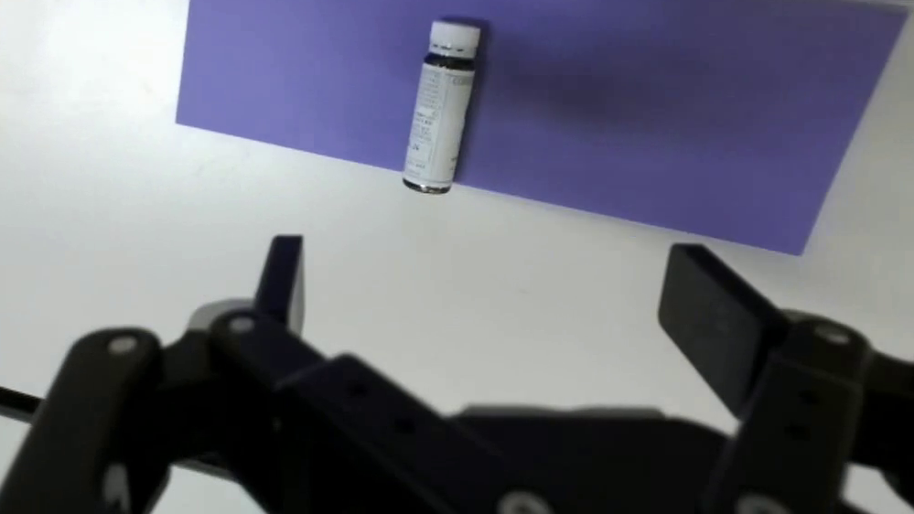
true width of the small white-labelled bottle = 2.5 cm
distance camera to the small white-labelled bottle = 31.2 cm
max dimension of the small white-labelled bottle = 8.1 cm
